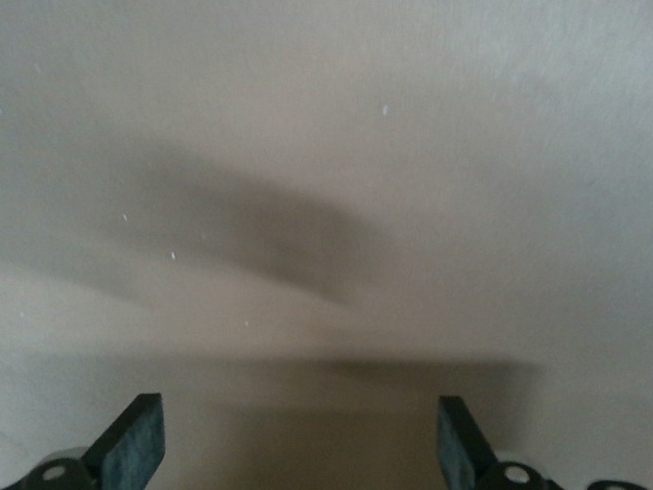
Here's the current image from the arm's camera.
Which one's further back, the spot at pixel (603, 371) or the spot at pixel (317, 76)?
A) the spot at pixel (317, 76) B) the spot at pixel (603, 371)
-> B
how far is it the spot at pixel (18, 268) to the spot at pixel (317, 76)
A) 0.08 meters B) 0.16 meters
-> B
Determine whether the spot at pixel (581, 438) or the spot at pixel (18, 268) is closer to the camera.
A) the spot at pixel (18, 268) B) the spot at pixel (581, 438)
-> A
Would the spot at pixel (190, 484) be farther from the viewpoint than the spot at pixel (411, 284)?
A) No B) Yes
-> B
